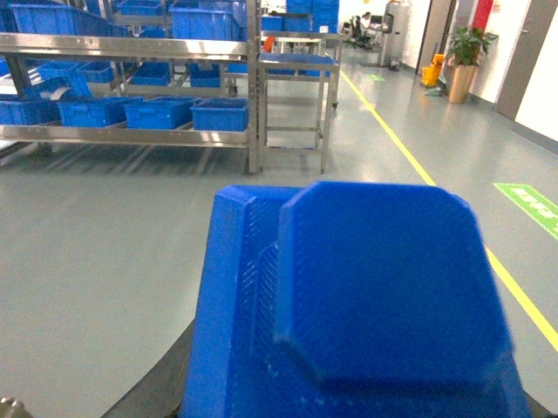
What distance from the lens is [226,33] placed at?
6.491 ft

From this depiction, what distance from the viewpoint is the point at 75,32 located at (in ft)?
6.468

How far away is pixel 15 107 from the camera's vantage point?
2180 millimetres

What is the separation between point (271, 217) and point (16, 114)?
2.794 meters

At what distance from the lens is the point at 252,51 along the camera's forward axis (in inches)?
82.86

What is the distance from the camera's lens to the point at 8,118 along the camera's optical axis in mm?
2212

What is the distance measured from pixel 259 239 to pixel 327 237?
0.016 m

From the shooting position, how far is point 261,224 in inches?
2.83

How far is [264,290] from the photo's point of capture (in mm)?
64

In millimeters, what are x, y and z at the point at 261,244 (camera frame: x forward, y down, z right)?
(69, 5, -5)

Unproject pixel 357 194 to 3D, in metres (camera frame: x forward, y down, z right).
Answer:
(0.061, -0.004, 0.012)

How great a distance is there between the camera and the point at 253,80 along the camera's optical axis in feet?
7.233

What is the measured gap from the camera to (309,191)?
0.209ft

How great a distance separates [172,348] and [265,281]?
31mm

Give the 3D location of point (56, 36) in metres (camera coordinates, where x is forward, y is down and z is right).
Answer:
(1.945, -1.011, -1.281)
